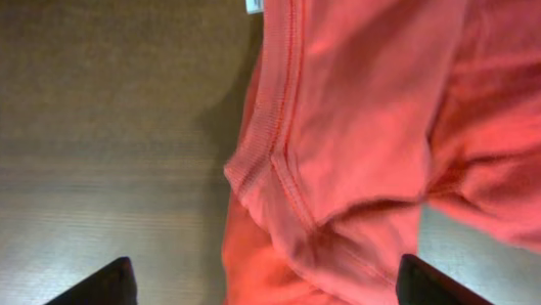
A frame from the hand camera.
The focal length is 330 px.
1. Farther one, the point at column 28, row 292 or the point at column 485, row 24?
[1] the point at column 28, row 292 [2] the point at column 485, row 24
1
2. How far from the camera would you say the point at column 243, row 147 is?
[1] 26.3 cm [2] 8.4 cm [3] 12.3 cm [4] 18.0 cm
4
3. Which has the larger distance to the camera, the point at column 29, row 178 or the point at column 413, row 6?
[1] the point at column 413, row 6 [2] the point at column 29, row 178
2
